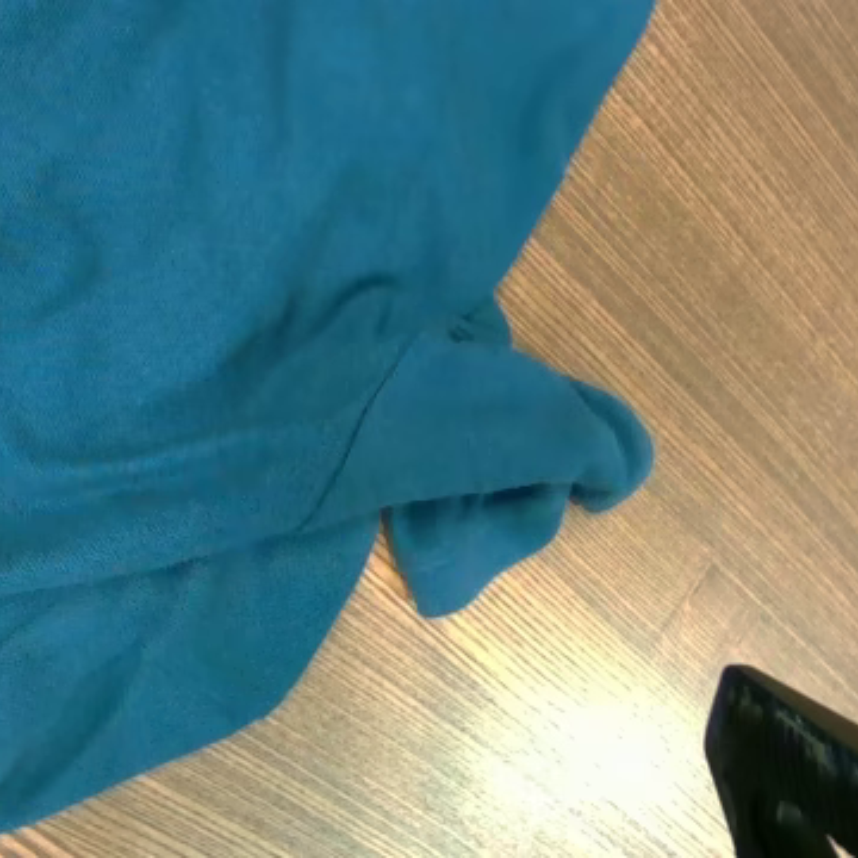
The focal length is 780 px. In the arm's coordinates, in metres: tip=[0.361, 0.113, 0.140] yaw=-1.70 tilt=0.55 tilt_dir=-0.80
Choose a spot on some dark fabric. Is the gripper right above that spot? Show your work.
Dark fabric: pixel (46, 337)
Where the gripper would land: (181, 540)
Offset right in the image ~ -0.033 m
Offset up in the image ~ 0.055 m
Image right, in the arm's axes = (cos(yaw), sin(yaw)) = (cos(-1.70), sin(-1.70)) = (-0.129, -0.992)
Image up, in the arm's axes = (-sin(yaw), cos(yaw)) = (0.992, -0.129)
Move = offset right * image right + offset up * image up = -0.033 * (-0.129, -0.992) + 0.055 * (0.992, -0.129) = (0.059, 0.026) m
Target = tip + move = (0.361, 0.113) + (0.059, 0.026) = (0.420, 0.139) m
Length of the move = sqrt(0.059**2 + 0.026**2) = 0.064 m
Lined up (within 0.02 m)? 0.064 >= 0.02, so no
